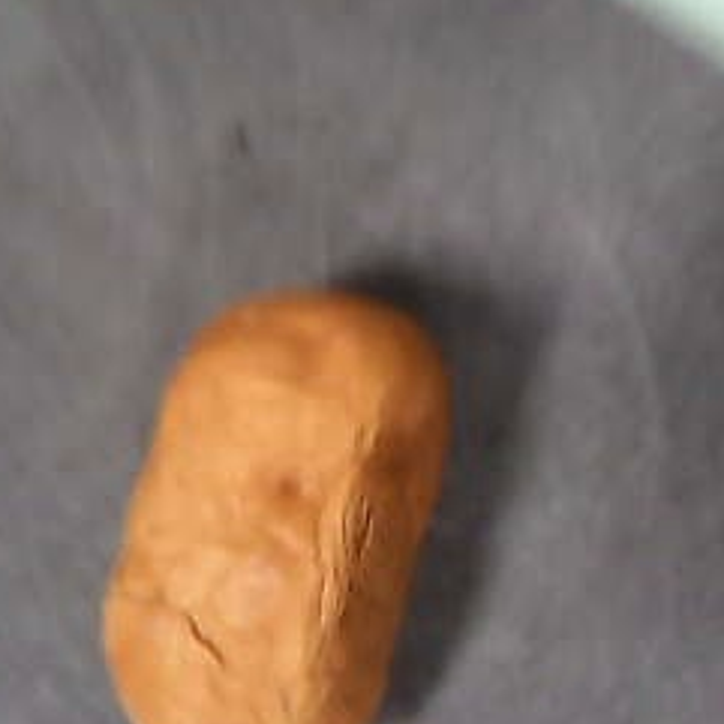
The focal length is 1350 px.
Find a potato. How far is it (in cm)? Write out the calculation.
Position in the image: (292, 473)
Edges: (130, 503), (409, 577)
Apparent size = sqrt((409 - 130)^2 + (577 - 503)^2) = 289 px
Physical size ≈ 5.1 cm
Depth = focal length * physical size / apparent size = 1350 * 5.1 / 289 = 23.8 cm
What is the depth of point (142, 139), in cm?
28.7
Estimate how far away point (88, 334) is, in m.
0.287
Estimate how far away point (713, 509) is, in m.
0.251
